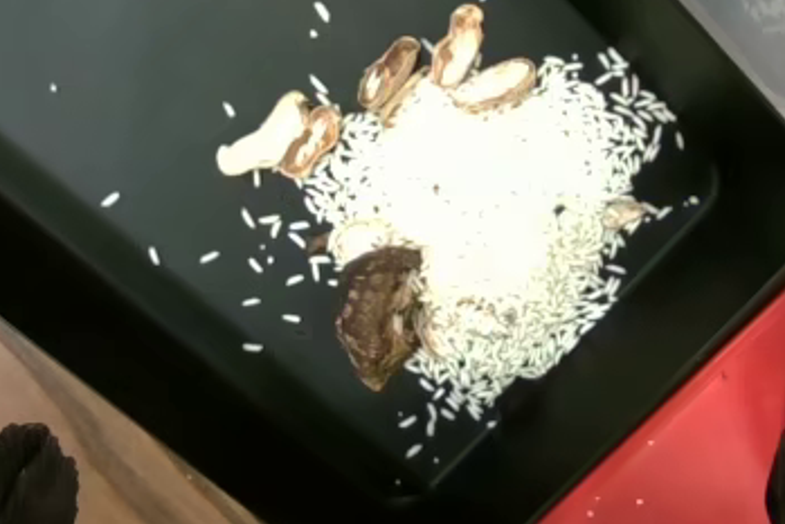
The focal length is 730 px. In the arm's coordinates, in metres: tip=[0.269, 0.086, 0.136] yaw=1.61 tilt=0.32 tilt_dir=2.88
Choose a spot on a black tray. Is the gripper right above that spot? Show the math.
Black tray: at (41, 3)
Going straight down, the gripper lands at: (379, 253)
Error right in the picture: about -0.100 m
Error up in the picture: about 0.074 m
Picture right, in the arm's axes = (cos(yaw), sin(yaw)) = (cos(1.61), sin(1.61)) = (-0.039, 0.999)
Picture up, in the arm's axes = (-sin(yaw), cos(yaw)) = (-0.999, -0.039)
Move = error right * picture right + error up * picture up = -0.100 * (-0.039, 0.999) + 0.074 * (-0.999, -0.039) = (-0.070, -0.103) m
New position = tip + move = (0.269, 0.086) + (-0.070, -0.103) = (0.199, -0.017) m
Distance to move = sqrt((-0.070)^2 + (-0.103)^2) = 0.125 m
Lined up (within 0.02 m)? 0.125 >= 0.02, so no
